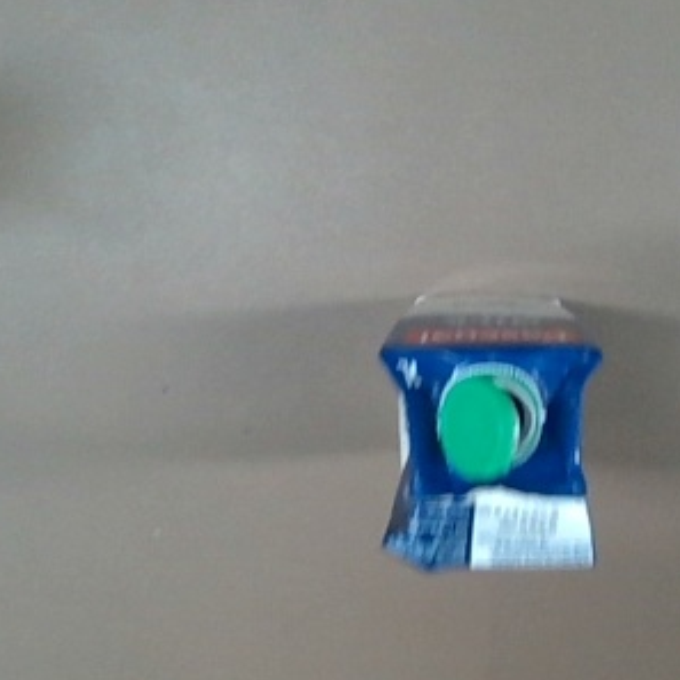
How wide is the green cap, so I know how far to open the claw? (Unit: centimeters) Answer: The green cap is approximately 2.5 centimetres in width.
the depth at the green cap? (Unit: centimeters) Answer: From the viewpoint of this photo, the green cap is 26.9 centimetres away.
